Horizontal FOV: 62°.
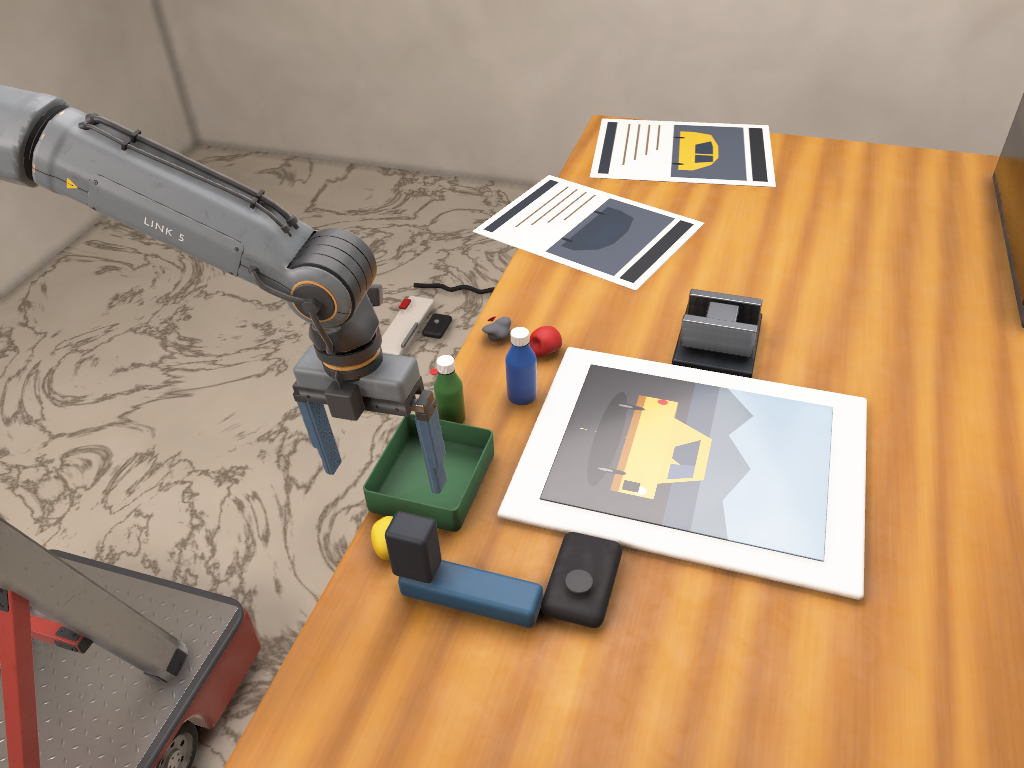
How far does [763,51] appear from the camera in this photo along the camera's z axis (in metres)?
2.826

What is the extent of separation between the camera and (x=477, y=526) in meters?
1.175

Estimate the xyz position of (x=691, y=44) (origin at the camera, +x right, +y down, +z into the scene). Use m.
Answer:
(0.604, -1.143, 2.882)

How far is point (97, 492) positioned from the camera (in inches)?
89.35

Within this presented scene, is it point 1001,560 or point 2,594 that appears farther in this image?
point 2,594

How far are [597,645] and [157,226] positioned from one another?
0.675 m

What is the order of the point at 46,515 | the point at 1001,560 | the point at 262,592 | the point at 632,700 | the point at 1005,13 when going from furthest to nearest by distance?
the point at 1005,13
the point at 46,515
the point at 262,592
the point at 1001,560
the point at 632,700

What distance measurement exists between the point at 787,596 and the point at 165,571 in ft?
5.110

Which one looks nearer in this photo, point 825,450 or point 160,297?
point 825,450

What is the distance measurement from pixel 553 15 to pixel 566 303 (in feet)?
5.926

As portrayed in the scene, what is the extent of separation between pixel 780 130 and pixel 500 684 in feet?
8.255

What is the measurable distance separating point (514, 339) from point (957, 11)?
2.147 meters

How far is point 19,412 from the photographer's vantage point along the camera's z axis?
2517 millimetres

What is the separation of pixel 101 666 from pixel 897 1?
2.784 m

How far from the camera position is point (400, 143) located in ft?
11.438

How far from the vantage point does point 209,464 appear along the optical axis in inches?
91.82

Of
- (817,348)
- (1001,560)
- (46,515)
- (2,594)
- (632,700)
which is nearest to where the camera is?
(632,700)

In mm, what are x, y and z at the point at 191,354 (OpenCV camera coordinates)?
(-1008, -93, 2693)

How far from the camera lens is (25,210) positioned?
2.993 metres

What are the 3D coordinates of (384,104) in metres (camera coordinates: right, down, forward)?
(-0.505, -1.107, 3.392)

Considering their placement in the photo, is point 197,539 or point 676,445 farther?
point 197,539

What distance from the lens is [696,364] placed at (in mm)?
1394

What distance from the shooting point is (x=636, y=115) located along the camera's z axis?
10.178 feet
